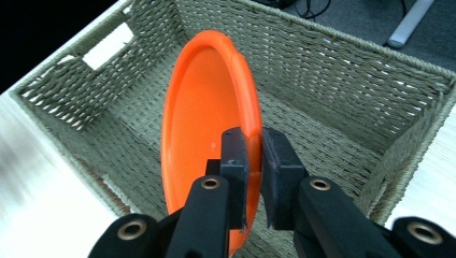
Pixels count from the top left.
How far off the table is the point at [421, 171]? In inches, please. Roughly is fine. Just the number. 0
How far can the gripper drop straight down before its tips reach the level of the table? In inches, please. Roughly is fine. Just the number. 8
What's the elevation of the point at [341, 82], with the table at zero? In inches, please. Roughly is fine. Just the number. 2
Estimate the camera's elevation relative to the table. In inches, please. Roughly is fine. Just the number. 12
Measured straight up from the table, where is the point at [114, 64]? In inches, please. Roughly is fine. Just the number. 2
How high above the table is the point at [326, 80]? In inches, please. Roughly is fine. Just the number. 2
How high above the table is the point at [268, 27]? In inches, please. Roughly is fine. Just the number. 4
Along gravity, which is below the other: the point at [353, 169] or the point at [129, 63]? point at [353, 169]
